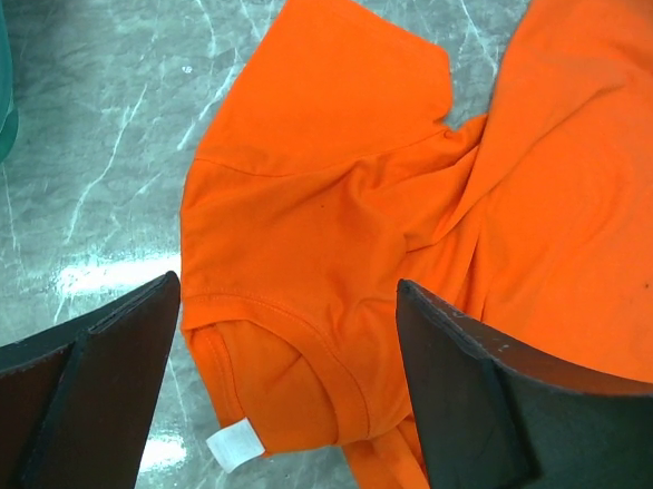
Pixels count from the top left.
how far is the hand from the white label at (x=234, y=445) at the finger tips
(Unit: centimetres) Roughly is fine. Digits only. 18
